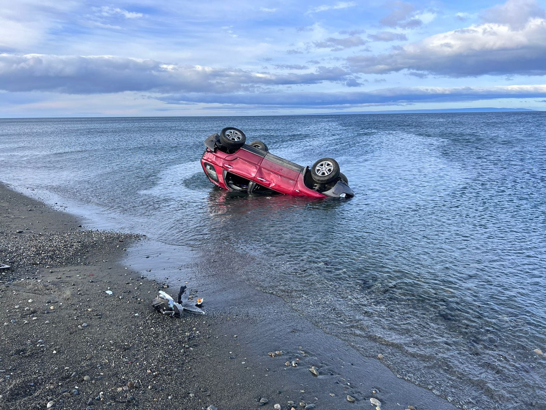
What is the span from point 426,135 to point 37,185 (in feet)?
197

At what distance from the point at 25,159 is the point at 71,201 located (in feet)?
88.8

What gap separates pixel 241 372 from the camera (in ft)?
22.7

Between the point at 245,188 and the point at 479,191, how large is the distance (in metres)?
14.2

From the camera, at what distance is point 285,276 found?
37.5 feet

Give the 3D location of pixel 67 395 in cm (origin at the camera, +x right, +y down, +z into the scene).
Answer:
(-327, 302, 591)

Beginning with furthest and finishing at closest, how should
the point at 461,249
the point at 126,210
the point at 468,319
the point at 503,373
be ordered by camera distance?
the point at 126,210 → the point at 461,249 → the point at 468,319 → the point at 503,373

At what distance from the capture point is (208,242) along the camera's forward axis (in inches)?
578

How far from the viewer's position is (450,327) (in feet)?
28.8

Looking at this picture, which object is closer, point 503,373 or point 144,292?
point 503,373

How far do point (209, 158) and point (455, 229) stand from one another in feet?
45.9

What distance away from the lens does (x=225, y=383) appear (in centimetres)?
655

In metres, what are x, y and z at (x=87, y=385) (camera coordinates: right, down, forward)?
(-3.10, 3.01, 6.21)

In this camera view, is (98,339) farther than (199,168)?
No

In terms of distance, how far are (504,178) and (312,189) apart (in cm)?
1448

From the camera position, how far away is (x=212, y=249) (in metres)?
13.9

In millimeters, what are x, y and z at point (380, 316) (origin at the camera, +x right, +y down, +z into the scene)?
(2661, 2754, 9227)

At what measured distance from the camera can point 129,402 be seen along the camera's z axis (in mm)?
5930

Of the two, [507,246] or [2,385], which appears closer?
[2,385]

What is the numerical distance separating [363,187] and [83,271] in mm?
18059

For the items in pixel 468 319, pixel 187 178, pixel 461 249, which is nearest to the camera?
pixel 468 319

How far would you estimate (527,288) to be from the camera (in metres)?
10.7

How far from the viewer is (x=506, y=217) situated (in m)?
17.2
